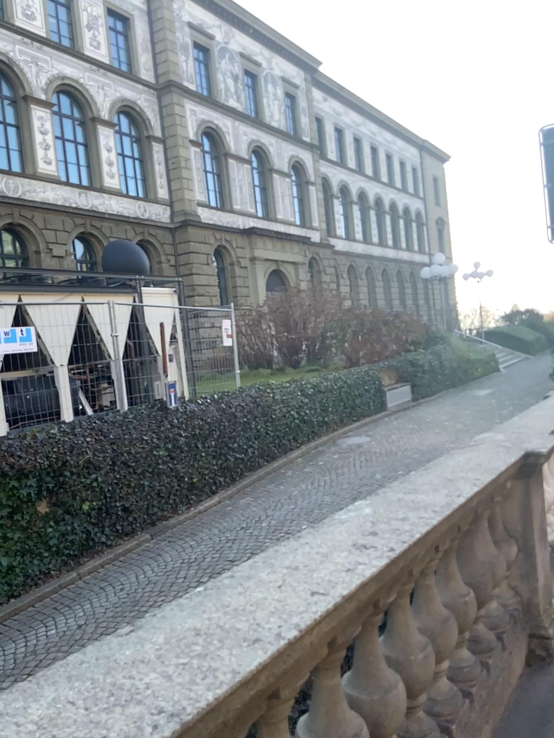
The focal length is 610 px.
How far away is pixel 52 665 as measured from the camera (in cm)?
100

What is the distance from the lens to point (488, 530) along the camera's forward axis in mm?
2721

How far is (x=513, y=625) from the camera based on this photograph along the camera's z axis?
2982 millimetres

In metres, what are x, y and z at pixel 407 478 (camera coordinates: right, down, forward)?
(0.50, 0.45, 2.33)

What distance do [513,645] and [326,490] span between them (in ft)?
4.33

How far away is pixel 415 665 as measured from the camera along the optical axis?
1.92 meters

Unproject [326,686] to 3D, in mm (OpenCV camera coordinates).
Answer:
(129, 832, 1550)

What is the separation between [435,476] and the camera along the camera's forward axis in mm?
2344

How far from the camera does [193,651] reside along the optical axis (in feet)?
3.38

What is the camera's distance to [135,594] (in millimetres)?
1307

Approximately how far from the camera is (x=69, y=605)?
1.28 metres

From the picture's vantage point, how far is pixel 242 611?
1.18 metres

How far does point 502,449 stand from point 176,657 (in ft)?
7.05

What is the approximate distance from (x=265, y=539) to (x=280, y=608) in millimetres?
460

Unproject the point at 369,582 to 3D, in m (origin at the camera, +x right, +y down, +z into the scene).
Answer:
(0.21, 0.50, 1.38)
